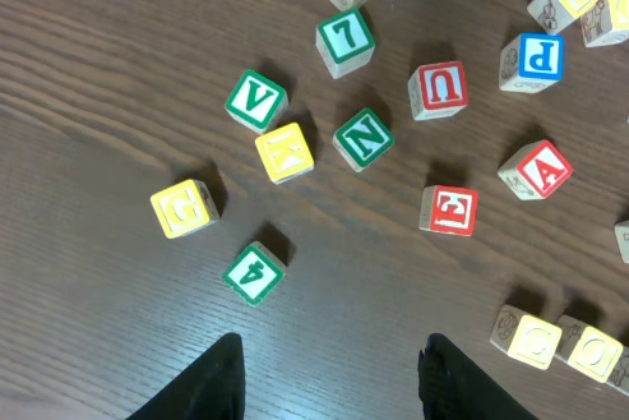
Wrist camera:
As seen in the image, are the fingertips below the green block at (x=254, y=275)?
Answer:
yes
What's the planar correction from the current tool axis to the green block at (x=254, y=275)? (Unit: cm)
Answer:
4.8 cm left / 8.2 cm down
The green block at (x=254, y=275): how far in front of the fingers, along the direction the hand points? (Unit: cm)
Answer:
15.0 cm
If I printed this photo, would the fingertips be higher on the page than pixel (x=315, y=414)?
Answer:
yes
